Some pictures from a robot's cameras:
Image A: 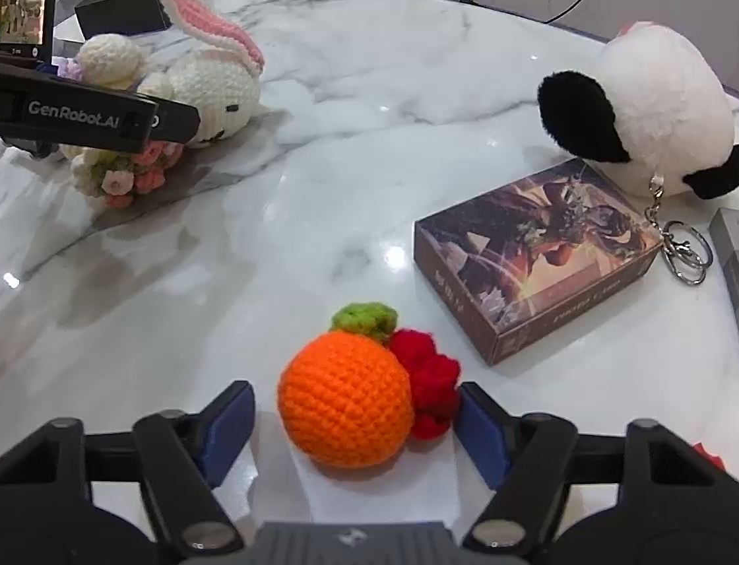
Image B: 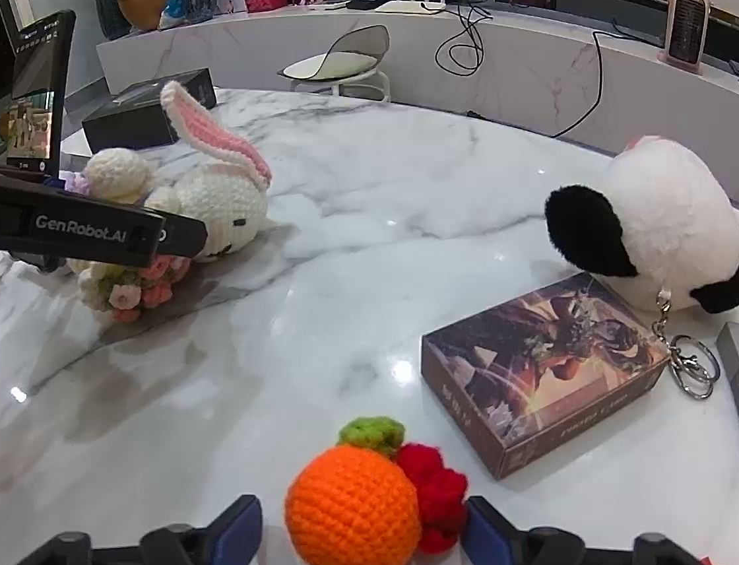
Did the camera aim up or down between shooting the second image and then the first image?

down

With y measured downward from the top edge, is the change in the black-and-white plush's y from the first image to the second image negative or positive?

positive

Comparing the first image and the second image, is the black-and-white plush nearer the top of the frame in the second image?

no

